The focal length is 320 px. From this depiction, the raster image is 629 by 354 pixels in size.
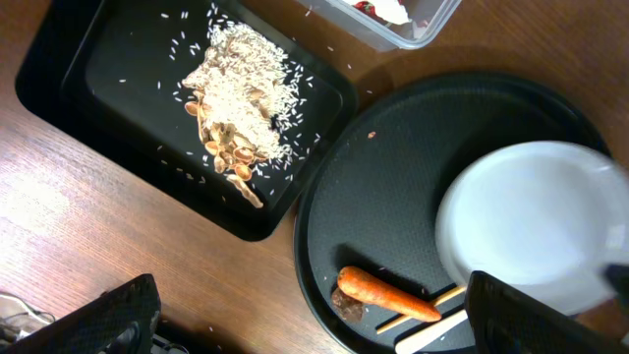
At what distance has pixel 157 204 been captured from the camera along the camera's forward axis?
13.89 inches

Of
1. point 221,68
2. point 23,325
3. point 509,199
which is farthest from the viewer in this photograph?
point 23,325

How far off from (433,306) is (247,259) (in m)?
0.23

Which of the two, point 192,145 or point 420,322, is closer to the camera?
point 192,145

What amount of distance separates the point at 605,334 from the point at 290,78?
0.51 meters

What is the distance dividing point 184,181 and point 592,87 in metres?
0.45

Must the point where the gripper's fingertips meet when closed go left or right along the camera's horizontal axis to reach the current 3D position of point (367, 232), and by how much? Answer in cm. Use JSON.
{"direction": "right", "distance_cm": 5.9}

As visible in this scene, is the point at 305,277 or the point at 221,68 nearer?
the point at 221,68

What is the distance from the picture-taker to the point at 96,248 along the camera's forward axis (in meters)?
0.36

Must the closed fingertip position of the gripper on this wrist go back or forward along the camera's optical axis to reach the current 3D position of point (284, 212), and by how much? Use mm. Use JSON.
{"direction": "forward", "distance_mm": 234}

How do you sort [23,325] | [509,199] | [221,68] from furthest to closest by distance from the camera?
[23,325], [509,199], [221,68]

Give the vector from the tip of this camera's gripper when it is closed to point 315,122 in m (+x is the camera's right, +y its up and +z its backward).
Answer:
(0.001, 0.092, -0.241)

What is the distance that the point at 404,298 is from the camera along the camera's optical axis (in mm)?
365

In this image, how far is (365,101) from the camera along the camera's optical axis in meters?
0.34

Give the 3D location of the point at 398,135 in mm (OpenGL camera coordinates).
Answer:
(88, 45, -340)

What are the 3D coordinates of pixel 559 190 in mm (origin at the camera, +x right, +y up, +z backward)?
(265, -14, -344)

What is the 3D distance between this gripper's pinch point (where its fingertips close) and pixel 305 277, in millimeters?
278

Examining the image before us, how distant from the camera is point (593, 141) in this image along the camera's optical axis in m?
0.34

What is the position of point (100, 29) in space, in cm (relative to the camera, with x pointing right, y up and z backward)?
(-21.2, 14.7, -31.1)

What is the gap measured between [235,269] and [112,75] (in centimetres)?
24.5

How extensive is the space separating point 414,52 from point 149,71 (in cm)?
26.9

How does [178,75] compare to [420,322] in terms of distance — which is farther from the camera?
[420,322]

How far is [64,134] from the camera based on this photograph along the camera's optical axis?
33.4 cm

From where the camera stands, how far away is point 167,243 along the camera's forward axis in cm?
36.3

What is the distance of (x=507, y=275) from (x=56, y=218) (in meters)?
0.53

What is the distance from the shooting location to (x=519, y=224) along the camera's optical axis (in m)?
0.36

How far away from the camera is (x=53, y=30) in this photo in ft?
0.94
